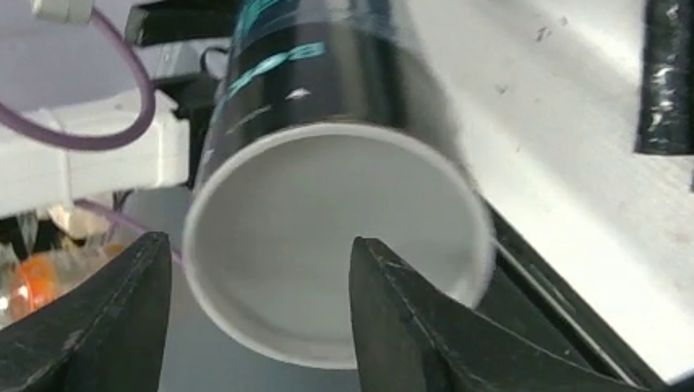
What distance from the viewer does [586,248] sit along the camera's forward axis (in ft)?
1.398

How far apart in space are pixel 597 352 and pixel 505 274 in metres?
0.073

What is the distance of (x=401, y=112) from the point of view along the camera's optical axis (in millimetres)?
158

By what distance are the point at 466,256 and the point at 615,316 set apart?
281 mm

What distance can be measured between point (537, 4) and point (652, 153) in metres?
0.123

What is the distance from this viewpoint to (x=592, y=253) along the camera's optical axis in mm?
424

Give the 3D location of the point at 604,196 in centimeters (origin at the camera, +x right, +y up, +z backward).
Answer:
(14.4, 0.0, -41.5)

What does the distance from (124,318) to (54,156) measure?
35.3 cm

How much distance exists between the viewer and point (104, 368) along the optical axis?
0.292 feet

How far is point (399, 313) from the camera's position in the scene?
0.099 meters

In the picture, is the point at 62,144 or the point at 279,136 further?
the point at 62,144

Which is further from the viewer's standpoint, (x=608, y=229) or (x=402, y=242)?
(x=608, y=229)

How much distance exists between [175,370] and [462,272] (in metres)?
0.717

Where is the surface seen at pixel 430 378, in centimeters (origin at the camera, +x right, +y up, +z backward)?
(0.9, -2.1, -8.2)

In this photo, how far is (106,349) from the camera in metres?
0.089

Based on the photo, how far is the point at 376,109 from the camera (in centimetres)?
15.5

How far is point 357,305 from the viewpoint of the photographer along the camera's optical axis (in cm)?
14.0

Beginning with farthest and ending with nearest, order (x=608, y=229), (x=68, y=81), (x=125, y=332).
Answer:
1. (x=68, y=81)
2. (x=608, y=229)
3. (x=125, y=332)

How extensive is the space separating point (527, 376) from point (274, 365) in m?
0.614

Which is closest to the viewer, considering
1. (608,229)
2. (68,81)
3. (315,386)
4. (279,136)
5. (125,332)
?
(125,332)

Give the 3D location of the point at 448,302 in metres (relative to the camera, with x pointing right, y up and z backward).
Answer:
(0.014, -0.015, -0.104)

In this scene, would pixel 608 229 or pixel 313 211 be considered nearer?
pixel 313 211

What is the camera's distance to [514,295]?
466mm
